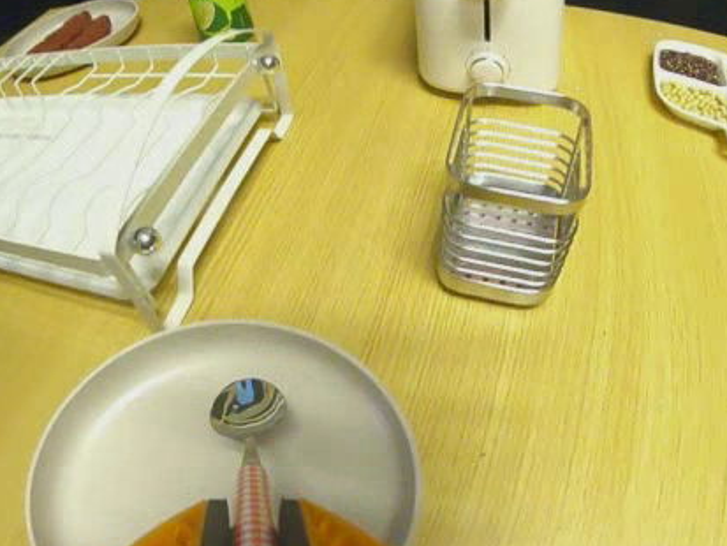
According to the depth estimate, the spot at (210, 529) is 12 cm from the camera.
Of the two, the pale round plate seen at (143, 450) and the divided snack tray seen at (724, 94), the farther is the divided snack tray.
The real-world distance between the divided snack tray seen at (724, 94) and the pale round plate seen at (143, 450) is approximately 55 cm.
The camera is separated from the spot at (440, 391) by 29 cm.
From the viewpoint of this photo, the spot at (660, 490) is 24 cm away.
